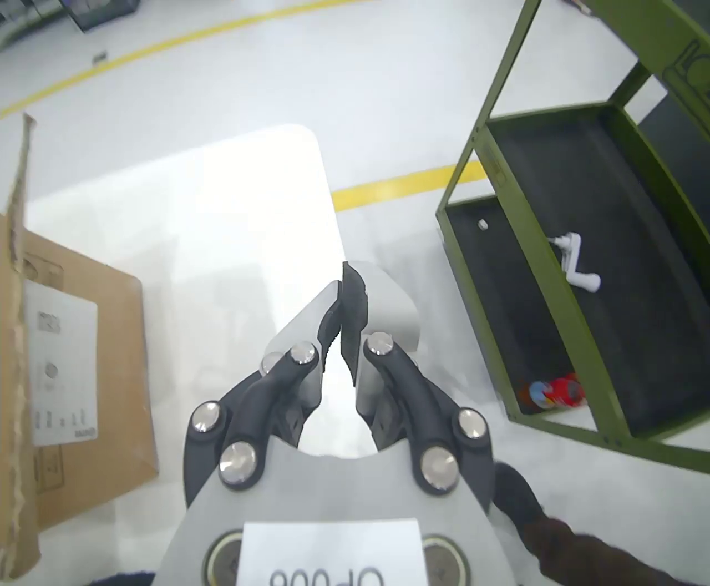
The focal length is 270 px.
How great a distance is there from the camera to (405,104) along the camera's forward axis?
3.945ft

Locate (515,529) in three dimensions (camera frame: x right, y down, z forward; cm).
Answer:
(48.6, 69.9, 69.6)

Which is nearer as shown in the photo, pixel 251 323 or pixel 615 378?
pixel 251 323

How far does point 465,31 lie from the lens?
1.338 meters

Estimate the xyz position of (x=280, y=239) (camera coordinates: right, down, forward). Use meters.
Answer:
(-0.083, -0.057, 0.340)

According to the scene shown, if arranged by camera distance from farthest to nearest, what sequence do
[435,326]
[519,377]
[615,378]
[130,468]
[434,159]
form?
[434,159]
[435,326]
[519,377]
[615,378]
[130,468]

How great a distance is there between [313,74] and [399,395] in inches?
65.26

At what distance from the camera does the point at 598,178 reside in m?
0.534

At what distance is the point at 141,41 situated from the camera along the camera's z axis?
1.537 meters

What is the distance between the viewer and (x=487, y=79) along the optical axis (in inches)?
48.11

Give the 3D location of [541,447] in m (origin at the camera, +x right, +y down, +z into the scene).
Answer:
(0.589, 0.491, 0.754)

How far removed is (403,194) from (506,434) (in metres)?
0.898

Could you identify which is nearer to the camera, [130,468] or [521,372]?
[130,468]

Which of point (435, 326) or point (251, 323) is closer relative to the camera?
point (251, 323)

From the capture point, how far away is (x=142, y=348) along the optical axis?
1.000 ft

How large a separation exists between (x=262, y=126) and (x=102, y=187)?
3.328 feet

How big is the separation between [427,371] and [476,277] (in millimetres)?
332

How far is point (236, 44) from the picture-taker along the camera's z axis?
1.432 meters

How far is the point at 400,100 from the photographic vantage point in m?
1.213

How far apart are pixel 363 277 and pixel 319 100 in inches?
56.70

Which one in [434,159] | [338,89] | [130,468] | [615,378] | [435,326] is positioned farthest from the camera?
[338,89]

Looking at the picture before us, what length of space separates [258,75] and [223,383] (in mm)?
1614

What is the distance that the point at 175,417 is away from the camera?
0.289 metres
